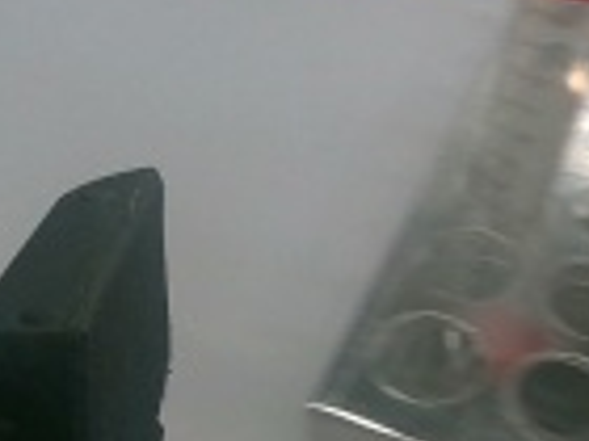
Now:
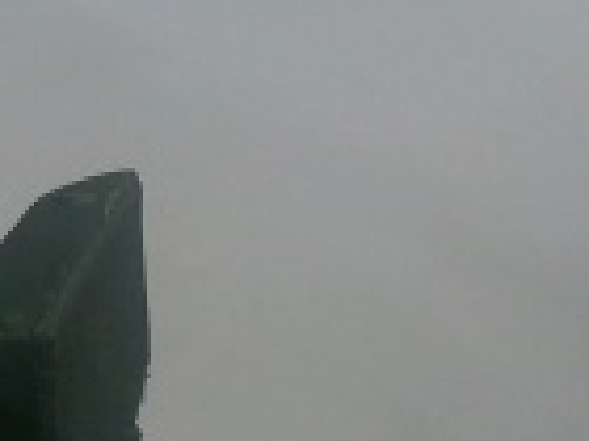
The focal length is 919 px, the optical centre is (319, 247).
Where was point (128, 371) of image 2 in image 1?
on the gripper
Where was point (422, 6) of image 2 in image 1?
[6, 116]
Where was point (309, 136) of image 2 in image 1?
out of view
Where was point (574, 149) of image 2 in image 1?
hidden
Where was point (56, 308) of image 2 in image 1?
on the gripper
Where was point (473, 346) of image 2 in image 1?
out of view
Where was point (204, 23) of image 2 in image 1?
out of view
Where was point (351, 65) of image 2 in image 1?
out of view
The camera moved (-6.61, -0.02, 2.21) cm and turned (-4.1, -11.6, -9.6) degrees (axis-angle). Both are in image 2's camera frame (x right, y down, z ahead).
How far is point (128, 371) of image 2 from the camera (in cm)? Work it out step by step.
Same point in image 1: it moves with the camera, so can't triangulate
Estimated depth ~ 9.0 cm
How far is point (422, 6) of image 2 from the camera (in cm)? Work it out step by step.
Same point in image 1: (6, 116)
Lens distortion: small
Without the rotation = (6, 116) rotated by (4.1, 11.6, 9.6) degrees = (229, 22)
Disparity in x = 229 - 422 = -193 px
Pixels from centre = 229 - 319 = -90 px
Depth = (focal length * move right - pixels from centre * move ahead) / disparity = (919 * (-6.61) - (-90) * 2.21) / (-193) = (-6074.59 - (-198.9)) / (-193) = -5875.69 / (-193) = 30.4 cm
